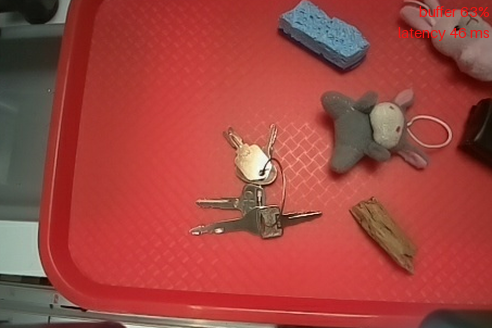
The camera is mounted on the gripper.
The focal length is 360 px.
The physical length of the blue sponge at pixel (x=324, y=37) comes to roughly 3 in.
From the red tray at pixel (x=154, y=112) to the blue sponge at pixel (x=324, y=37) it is 6 in.
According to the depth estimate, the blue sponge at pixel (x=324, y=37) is 11 in from the camera.
